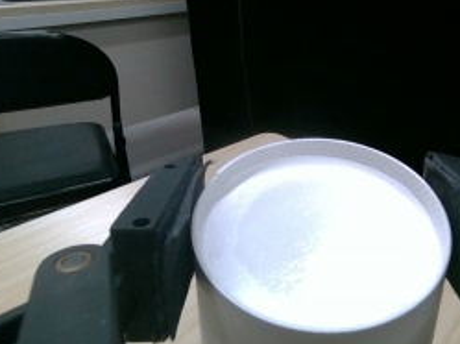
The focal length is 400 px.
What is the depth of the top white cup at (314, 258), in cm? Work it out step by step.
Real size ≈ 4.9 cm
Opposite edges: (196, 258), (447, 258)
Size in the image = 447 − 196 = 251 px
Depth = focal length × real size / size in the image = 400 × 4.9 / 251 = 7.8 cm
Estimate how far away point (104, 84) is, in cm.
88.7
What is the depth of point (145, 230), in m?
0.07
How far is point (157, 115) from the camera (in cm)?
172.4
